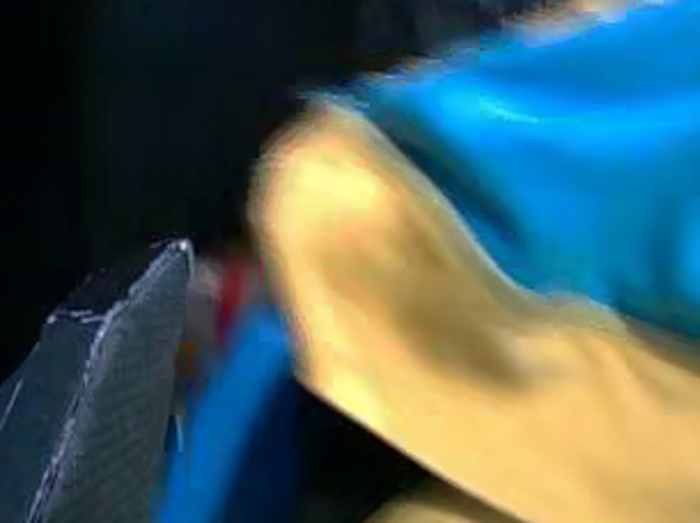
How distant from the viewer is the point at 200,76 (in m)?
0.331

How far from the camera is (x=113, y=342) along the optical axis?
8.6cm

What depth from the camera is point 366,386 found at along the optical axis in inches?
8.90

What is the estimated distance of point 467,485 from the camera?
23.0 cm

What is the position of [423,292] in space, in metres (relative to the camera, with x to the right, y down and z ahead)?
(0.018, 0.007, 0.231)

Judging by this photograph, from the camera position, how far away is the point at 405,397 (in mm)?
230

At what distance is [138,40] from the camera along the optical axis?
32.9 centimetres

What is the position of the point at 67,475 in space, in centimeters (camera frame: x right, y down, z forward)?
(-2.1, 1.6, 7.3)

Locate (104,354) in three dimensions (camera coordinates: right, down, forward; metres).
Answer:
(-0.022, 0.008, 0.084)

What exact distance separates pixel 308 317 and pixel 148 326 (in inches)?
5.11

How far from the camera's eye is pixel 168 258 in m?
0.104

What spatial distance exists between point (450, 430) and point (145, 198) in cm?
17.4

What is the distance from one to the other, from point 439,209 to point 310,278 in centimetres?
3.5

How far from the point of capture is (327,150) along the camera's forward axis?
234 millimetres

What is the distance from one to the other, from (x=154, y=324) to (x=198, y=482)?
0.118 metres

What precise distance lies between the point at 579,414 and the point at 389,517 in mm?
56

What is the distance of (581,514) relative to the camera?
23.2 cm
